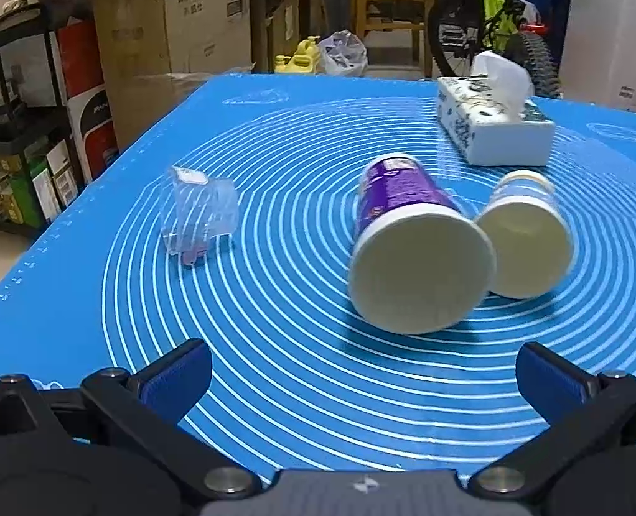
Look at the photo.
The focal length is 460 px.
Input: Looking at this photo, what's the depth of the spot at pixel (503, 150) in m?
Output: Roughly 0.407 meters
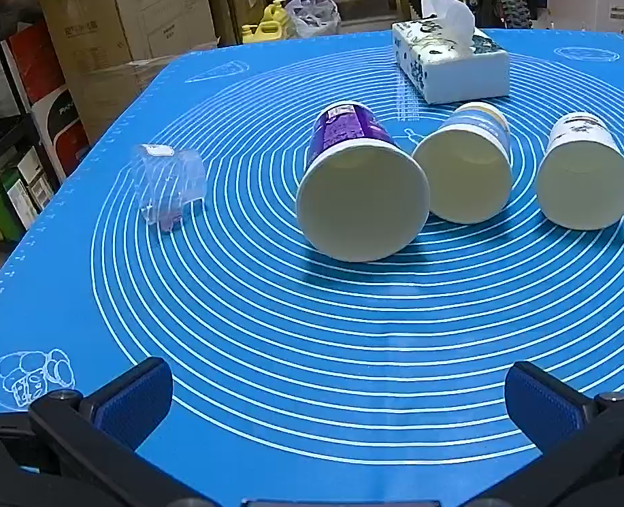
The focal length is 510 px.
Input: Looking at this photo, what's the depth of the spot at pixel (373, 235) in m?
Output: Roughly 0.309 meters
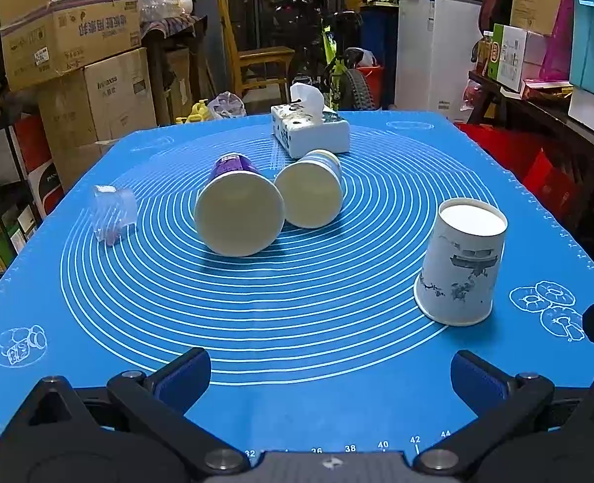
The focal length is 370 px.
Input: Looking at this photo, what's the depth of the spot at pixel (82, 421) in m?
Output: Roughly 0.065 meters
